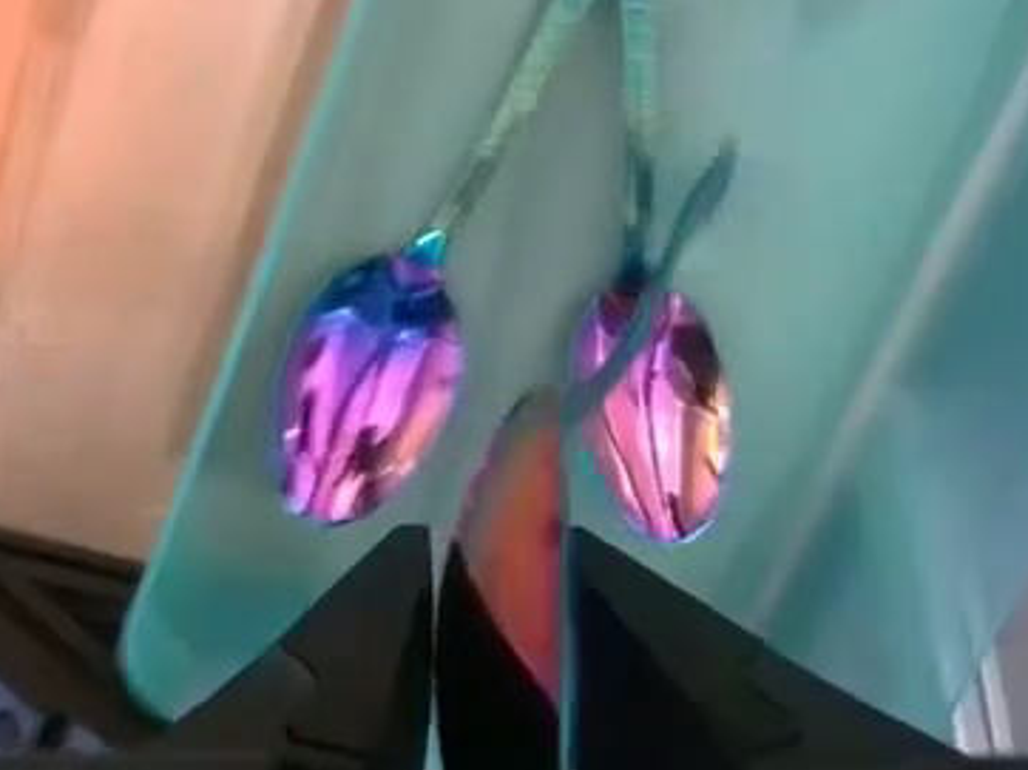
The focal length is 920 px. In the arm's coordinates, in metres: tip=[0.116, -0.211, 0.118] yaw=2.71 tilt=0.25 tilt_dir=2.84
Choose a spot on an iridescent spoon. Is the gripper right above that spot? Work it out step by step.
Iridescent spoon: pixel (373, 367)
Where the gripper would land: (348, 358)
Gap right in the image ≈ 0.004 m
Gap up in the image ≈ -0.002 m
Image right, in the arm's axes = (cos(yaw), sin(yaw)) = (cos(2.71), sin(2.71)) = (-0.908, 0.418)
Image up, in the arm's axes = (-sin(yaw), cos(yaw)) = (-0.418, -0.908)
Move = gap right × image right + gap up × image up = 0.004 × (-0.908, 0.418) + (-0.002) × (-0.418, -0.908) = (-0.003, 0.003) m
New position = tip + move = (0.116, -0.211) + (-0.003, 0.003) = (0.113, -0.208) m
Length of the move = √((-0.003)² + 0.003²) = 0.004 m
Lined up (within 0.02 m)? 0.004 < 0.02, so yes
